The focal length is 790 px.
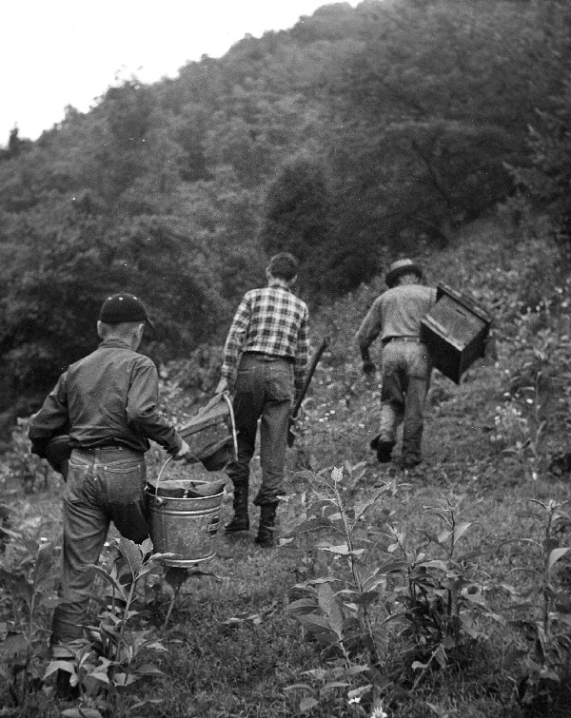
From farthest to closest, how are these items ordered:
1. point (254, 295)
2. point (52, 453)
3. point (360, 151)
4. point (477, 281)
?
point (360, 151), point (477, 281), point (254, 295), point (52, 453)

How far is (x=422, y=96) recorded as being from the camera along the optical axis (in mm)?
21422

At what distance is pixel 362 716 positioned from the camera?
2.87 metres

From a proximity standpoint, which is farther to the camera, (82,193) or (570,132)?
(82,193)

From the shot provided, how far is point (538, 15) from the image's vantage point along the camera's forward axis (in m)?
19.1

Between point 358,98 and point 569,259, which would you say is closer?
point 569,259

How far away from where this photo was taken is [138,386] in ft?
13.2

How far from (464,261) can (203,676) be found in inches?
572

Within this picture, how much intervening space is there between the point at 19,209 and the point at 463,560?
119 feet

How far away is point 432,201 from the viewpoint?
858 inches

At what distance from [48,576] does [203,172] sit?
134 ft

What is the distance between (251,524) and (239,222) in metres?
25.7

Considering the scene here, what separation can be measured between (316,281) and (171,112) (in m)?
27.5

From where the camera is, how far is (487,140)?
20266mm

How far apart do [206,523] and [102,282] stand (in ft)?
64.2

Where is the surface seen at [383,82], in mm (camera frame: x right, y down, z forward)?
(2700, -7666, 22000)

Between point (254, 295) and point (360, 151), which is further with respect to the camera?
point (360, 151)

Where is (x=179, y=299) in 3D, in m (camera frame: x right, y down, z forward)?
(-3.22, -1.82, 24.12)

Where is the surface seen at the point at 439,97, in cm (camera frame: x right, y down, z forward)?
(406, -691, 2098)

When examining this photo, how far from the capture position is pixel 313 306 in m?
22.6

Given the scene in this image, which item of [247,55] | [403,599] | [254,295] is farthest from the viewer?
[247,55]

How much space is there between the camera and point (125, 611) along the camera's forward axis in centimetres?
318

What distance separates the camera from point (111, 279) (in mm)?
23141
